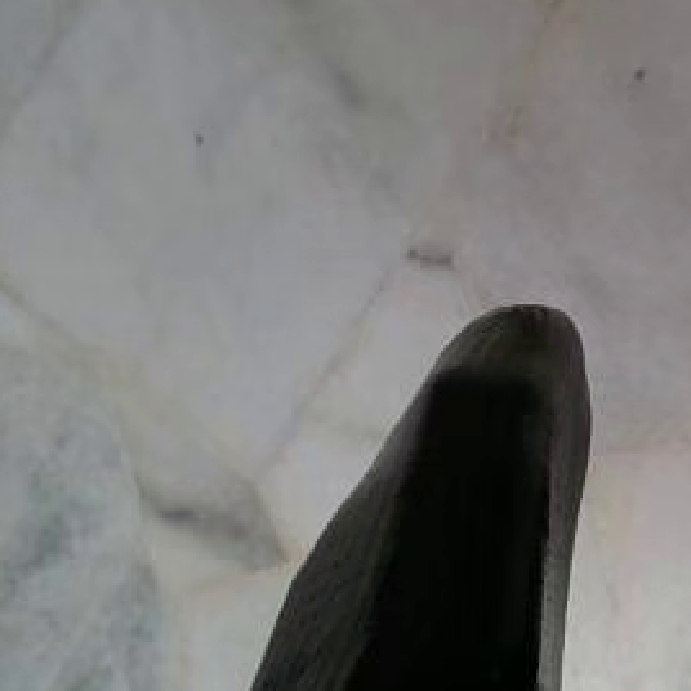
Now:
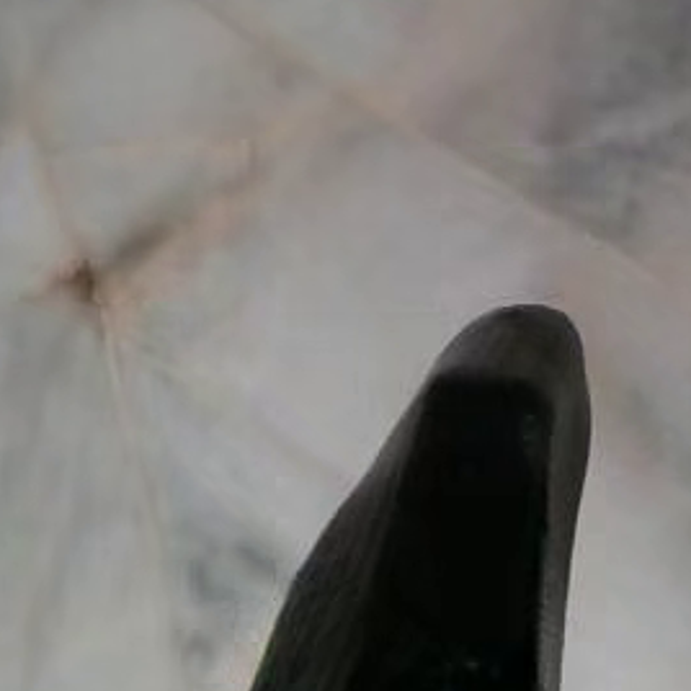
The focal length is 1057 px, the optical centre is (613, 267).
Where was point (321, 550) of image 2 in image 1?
on the gripper
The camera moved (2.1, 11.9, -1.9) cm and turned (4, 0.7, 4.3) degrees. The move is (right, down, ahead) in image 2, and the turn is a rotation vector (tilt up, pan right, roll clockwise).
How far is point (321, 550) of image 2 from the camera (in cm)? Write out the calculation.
In image 1: it moves with the camera, so can't triangulate
Depth ~ 7.5 cm
